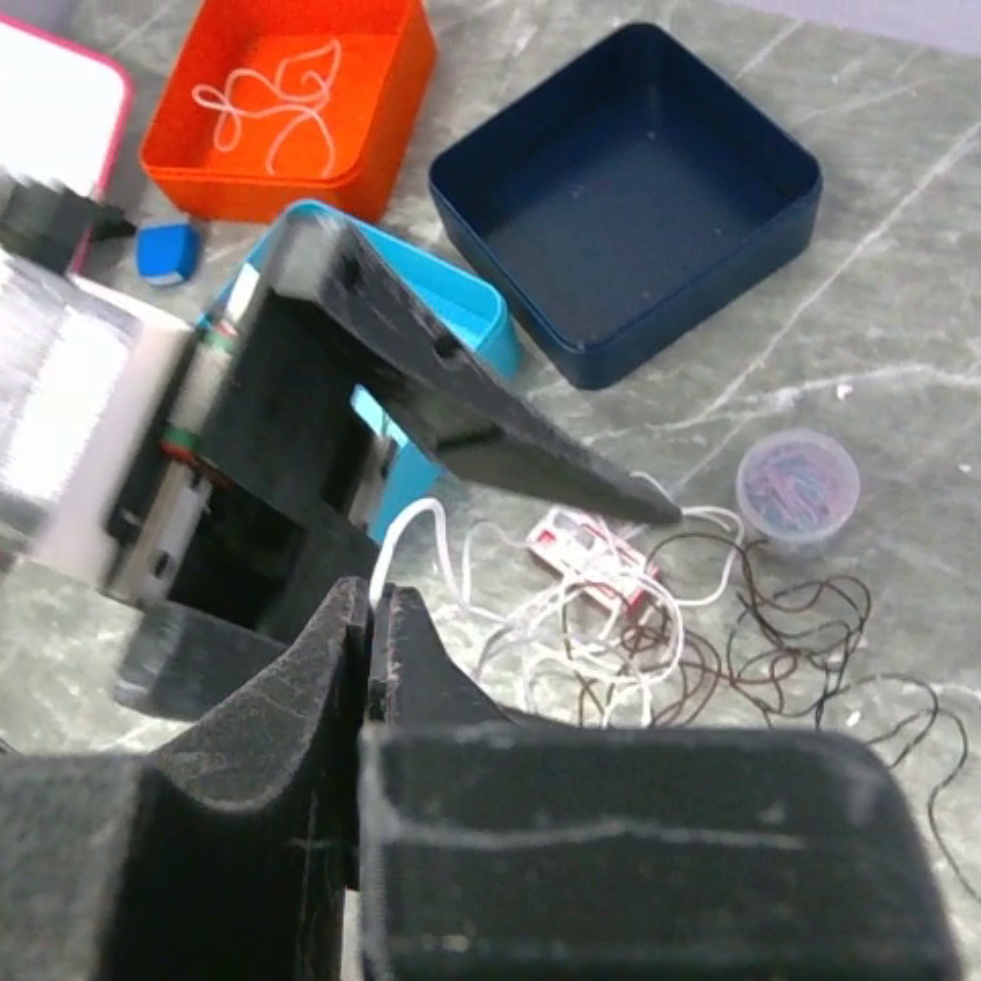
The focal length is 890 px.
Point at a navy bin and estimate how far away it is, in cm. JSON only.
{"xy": [628, 193], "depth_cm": 60.2}
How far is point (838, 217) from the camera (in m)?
0.556
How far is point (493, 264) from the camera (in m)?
0.545
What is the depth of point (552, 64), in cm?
65.9
